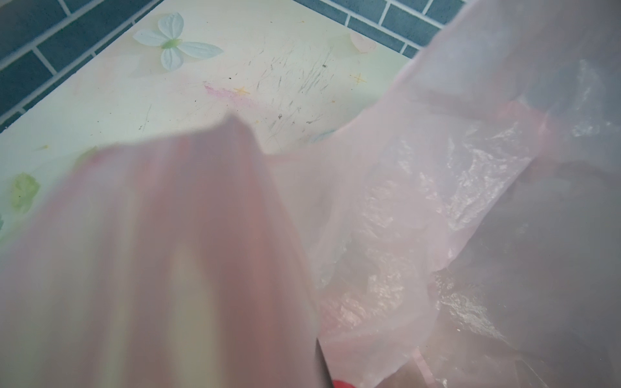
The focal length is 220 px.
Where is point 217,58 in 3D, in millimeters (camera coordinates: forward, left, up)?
(324, 128, 212)

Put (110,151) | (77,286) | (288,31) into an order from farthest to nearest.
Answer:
1. (288,31)
2. (110,151)
3. (77,286)

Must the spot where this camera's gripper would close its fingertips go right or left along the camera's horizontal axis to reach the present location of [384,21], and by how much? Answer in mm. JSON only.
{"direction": "right", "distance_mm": 155}

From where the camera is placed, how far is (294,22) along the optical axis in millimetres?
389

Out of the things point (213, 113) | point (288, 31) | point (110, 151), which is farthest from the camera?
point (288, 31)

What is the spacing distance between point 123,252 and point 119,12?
1.251 ft

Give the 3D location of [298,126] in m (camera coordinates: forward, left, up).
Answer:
(0.306, 0.006, 0.109)

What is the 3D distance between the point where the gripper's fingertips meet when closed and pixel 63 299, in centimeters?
22.9

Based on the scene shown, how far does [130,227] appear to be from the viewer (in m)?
0.22

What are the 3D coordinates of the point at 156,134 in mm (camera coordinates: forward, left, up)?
(261, 177, 85)

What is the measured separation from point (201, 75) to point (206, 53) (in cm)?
4.5

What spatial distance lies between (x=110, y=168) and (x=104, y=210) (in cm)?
4.6

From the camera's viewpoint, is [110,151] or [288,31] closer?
[110,151]

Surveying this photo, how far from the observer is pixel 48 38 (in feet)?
0.92

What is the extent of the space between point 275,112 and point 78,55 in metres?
0.30

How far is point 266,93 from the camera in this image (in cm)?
31.6

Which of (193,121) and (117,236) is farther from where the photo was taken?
(193,121)

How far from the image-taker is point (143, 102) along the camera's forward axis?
0.897 feet

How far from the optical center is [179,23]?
13.18 inches

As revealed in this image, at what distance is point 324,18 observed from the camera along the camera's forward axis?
1.345 feet

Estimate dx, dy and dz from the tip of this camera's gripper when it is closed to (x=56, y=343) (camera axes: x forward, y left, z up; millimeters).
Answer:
(83, 201, -51)

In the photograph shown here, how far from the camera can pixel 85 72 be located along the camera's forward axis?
10.79 inches

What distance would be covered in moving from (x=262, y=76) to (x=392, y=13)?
0.924ft

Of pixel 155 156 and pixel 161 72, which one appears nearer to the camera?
pixel 155 156

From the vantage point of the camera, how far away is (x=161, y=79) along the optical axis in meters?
0.29

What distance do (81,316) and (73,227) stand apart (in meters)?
0.08

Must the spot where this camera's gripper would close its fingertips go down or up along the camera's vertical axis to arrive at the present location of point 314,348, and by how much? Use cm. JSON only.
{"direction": "down", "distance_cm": 5.9}
